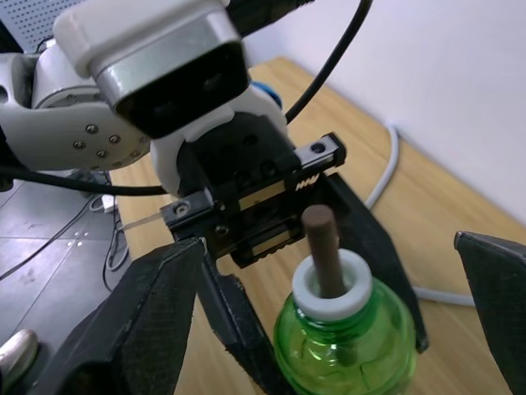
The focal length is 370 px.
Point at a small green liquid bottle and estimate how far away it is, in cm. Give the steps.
Location: (345, 349)
Opposite edges: (285, 376), (403, 303)
Size in the image = sqrt((403 - 285)**2 + (376 - 303)**2) = 139 px
Physical size ~ 4.2 cm
Depth = focal length * physical size / size in the image = 370 * 4.2 / 139 = 11.2 cm
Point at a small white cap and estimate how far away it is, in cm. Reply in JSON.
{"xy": [326, 309], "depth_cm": 9.6}
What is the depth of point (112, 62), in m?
0.088
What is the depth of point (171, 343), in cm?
7.6
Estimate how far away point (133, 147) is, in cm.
18.9
